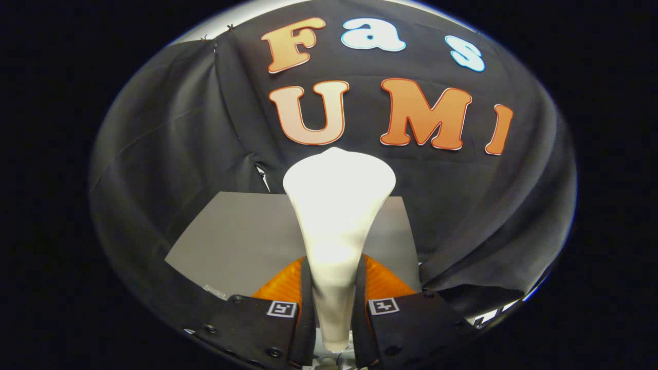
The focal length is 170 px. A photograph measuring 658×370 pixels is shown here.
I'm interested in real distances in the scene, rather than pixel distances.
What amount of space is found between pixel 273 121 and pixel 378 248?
81.7 cm

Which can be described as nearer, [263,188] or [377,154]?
[377,154]

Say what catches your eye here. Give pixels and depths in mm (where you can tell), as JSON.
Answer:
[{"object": "grey table", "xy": [231, 237], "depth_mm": 334}, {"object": "white garment steamer", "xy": [337, 226]}]

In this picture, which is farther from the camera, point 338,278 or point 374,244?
point 374,244

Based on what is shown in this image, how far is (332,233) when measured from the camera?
0.123 m

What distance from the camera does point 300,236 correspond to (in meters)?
0.331

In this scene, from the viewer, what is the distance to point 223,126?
2.263ft

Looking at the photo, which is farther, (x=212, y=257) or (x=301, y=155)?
(x=301, y=155)

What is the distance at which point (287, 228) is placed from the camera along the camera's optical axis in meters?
0.351

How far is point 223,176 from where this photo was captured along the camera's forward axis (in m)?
0.792

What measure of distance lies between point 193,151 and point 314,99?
2.156 ft

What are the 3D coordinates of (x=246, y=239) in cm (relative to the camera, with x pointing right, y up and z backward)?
(-19.6, -12.2, -33.0)

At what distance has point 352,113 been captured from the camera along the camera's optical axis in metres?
0.628

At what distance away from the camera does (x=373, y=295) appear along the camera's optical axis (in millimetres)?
79

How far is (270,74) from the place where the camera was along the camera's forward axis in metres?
0.557

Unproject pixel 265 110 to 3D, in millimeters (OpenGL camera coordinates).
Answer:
(-348, 480, -719)

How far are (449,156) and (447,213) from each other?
35.7 centimetres

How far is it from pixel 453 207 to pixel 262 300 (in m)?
0.916
